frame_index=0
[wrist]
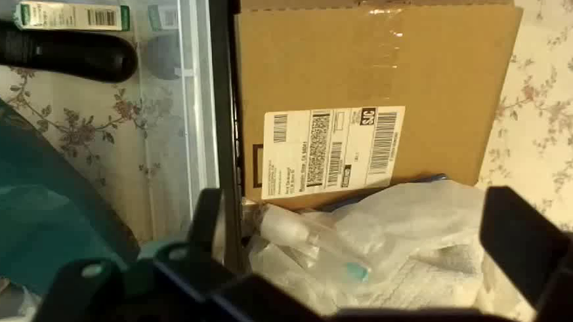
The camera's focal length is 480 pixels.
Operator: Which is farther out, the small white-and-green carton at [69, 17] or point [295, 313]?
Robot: small white-and-green carton at [69, 17]
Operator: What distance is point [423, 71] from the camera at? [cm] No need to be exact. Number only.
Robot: 49
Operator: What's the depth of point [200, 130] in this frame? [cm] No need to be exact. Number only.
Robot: 42
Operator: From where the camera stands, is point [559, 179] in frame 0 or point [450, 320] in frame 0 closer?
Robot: point [450, 320] in frame 0
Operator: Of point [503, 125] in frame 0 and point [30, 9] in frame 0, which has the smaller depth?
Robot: point [30, 9] in frame 0
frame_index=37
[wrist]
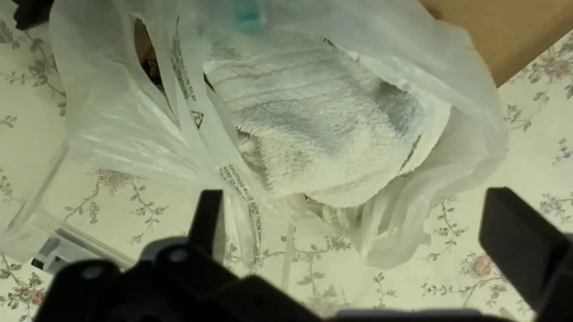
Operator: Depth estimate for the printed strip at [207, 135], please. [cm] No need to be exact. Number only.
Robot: 26
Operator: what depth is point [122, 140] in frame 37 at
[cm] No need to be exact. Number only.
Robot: 26
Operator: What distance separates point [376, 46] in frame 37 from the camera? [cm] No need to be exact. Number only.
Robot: 27
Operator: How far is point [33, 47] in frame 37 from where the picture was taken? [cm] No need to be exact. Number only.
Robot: 42
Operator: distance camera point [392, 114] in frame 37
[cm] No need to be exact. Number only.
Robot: 27
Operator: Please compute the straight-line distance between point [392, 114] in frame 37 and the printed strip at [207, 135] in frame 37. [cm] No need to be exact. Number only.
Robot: 10
